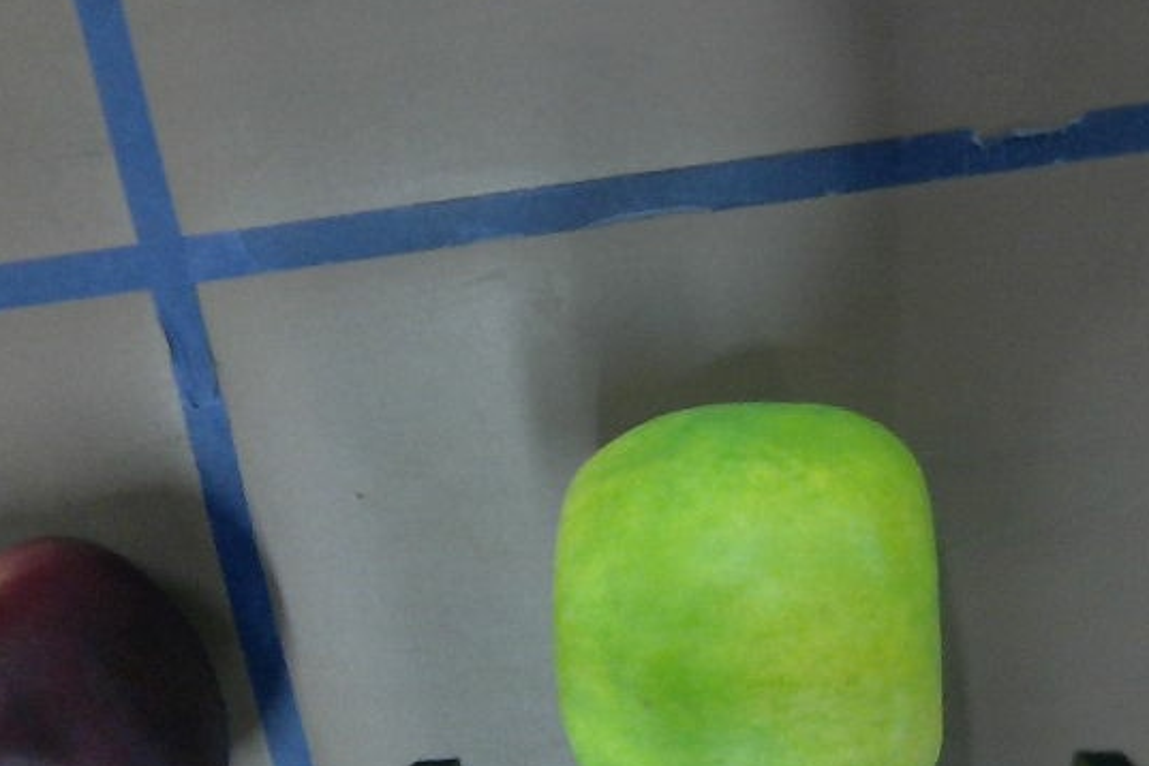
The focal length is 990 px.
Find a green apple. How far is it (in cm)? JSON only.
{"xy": [747, 617], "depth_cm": 15.8}
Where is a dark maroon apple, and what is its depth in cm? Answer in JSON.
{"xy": [88, 730], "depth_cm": 18.9}
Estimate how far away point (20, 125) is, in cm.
20.8
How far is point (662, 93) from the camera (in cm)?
20.5
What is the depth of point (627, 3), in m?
0.201
